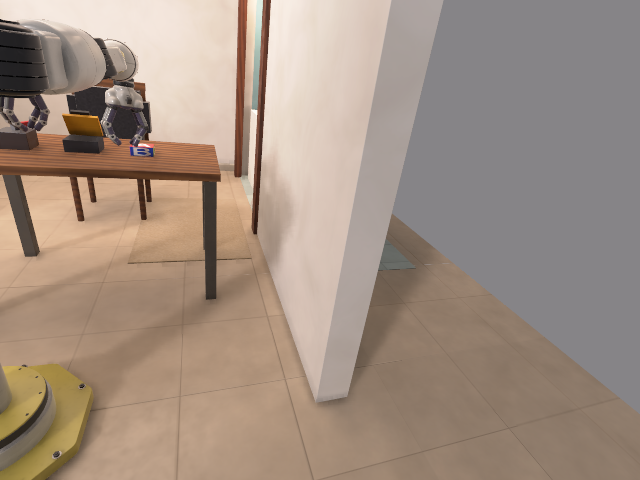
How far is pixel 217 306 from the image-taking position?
197.1 cm

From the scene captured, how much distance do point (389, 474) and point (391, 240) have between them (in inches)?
82.24

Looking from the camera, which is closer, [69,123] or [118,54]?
[118,54]

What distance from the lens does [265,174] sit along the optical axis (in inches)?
96.59

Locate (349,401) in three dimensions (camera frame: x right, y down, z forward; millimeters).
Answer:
(130, 714, 1515)

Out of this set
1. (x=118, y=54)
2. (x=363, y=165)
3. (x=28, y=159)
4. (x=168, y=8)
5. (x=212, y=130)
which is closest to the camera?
(x=363, y=165)

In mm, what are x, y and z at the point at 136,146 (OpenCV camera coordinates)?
(-870, -443, 1624)

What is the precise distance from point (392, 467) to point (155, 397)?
975mm

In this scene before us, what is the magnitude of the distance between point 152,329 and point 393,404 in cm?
123.1

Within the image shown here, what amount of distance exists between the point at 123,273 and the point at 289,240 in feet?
3.65

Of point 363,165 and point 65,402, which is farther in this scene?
point 65,402

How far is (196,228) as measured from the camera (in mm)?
2789

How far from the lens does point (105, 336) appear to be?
1660mm

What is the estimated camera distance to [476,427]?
1.48 m

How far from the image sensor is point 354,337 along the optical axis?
1369mm

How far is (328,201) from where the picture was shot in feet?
4.21

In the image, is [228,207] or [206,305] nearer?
[206,305]

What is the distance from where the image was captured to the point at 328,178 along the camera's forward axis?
4.196 ft

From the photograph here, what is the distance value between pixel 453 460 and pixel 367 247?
92.0 cm

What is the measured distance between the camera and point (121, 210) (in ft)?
9.60

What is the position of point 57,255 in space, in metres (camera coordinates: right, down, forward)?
(-1.692, 0.100, 2.210)

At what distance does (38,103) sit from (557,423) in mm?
2789

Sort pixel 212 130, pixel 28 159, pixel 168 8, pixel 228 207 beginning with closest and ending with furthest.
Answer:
pixel 28 159 → pixel 228 207 → pixel 168 8 → pixel 212 130
